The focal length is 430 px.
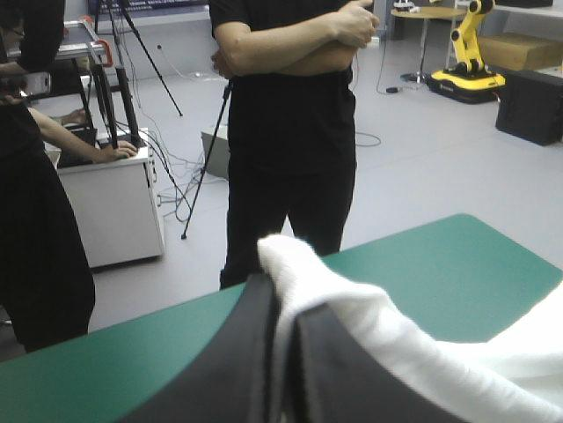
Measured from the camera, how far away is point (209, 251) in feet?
7.615

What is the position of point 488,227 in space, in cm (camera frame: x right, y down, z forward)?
(50.4, 9.1, 105.0)

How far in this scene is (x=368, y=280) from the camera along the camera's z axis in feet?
2.985

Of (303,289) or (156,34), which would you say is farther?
(156,34)

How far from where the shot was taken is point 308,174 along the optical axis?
1.222 meters

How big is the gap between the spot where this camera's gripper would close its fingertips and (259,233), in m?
1.202

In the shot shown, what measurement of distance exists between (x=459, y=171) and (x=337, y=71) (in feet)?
7.177

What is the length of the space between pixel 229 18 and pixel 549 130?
10.335 ft

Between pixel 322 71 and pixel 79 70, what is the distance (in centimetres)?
254.8

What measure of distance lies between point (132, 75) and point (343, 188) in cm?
435.5

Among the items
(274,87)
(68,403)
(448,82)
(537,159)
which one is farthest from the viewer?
(448,82)

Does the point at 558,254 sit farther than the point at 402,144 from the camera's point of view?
No

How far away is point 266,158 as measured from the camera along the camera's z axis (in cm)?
118.4

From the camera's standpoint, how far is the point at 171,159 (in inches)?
131.18

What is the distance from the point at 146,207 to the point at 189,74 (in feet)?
11.793

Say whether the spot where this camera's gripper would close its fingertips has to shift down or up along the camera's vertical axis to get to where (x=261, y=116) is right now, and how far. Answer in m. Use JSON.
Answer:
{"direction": "up", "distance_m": 0.221}

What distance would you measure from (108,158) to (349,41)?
1470mm

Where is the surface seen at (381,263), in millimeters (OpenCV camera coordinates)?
(227, 161, 957)

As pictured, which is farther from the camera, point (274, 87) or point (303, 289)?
point (274, 87)

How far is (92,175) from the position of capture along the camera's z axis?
2019 mm

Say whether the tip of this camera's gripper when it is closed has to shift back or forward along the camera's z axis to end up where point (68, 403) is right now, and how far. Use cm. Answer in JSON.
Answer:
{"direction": "forward", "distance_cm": 58.4}

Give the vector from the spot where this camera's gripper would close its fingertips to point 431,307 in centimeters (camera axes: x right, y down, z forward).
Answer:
(29.2, 19.3, 71.9)

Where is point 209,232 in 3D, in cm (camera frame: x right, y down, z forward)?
(-38.8, 24.2, 247.5)

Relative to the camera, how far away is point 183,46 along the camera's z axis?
17.128ft

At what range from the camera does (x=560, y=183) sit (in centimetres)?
278.1

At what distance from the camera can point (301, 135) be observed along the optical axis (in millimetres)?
1156

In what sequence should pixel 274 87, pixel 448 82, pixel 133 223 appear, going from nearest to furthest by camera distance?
pixel 274 87, pixel 133 223, pixel 448 82
